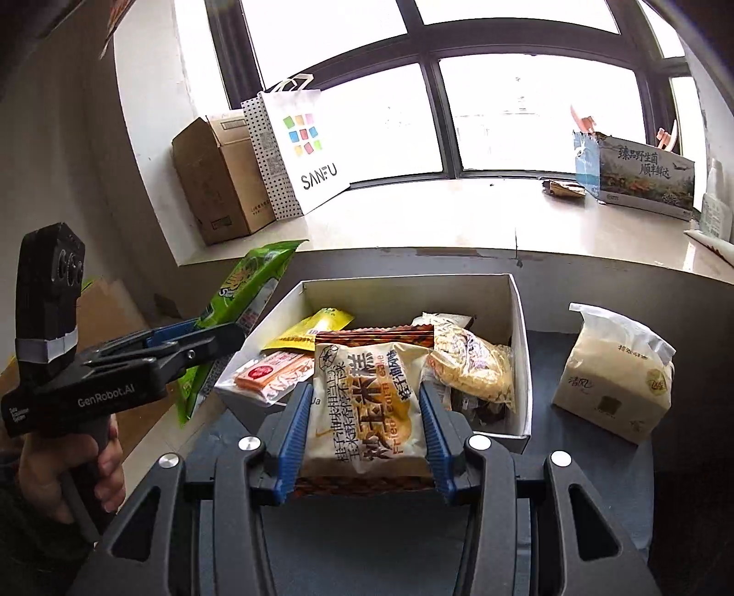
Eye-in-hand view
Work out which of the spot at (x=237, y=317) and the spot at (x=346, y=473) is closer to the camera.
the spot at (x=346, y=473)
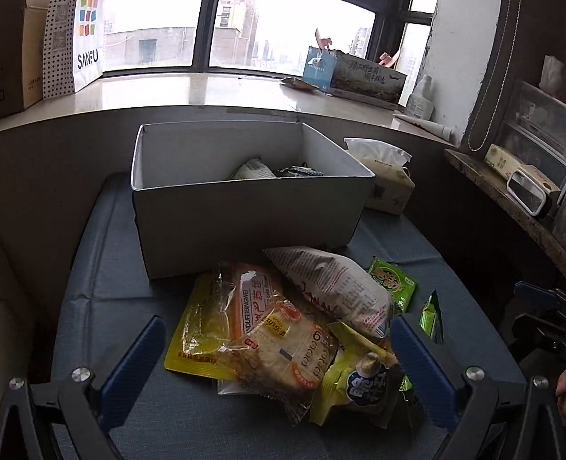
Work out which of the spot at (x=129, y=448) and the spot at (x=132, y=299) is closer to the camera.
the spot at (x=129, y=448)
